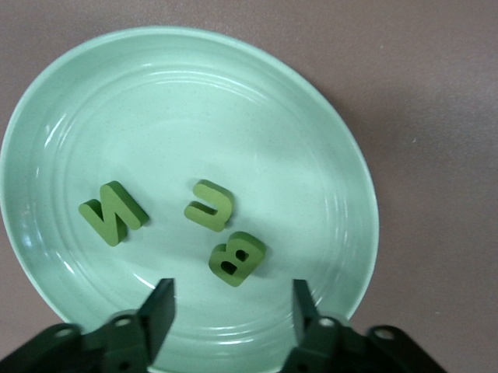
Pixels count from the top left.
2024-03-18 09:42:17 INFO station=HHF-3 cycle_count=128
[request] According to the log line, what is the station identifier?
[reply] HHF-3
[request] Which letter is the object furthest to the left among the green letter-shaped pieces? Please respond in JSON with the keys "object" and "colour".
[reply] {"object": "letter N", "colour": "green"}
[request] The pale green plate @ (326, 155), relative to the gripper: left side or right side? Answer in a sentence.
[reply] I'm going with right.
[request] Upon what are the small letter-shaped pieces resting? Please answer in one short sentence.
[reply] The letter-shaped pieces are resting on a pale green plate.
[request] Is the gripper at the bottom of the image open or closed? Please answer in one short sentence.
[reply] The gripper is open.
